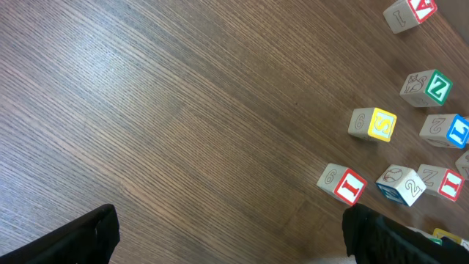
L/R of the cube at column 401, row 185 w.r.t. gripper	Right
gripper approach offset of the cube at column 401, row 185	13.1 cm
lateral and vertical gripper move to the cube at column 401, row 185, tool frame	Right: 17.8 cm; down: 9.0 cm
